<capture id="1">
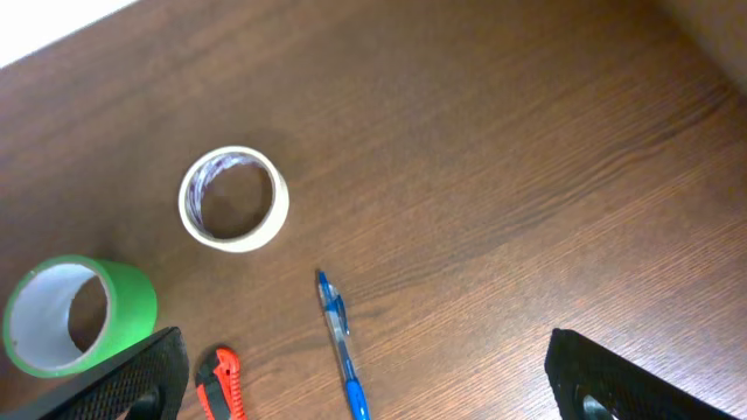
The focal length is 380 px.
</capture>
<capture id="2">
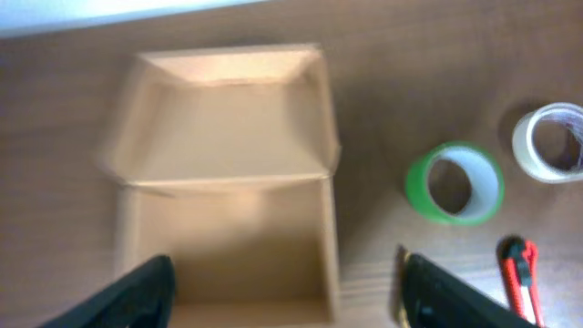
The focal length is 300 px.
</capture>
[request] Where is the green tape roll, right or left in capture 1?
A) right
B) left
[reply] B) left
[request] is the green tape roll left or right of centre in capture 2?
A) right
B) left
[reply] A) right
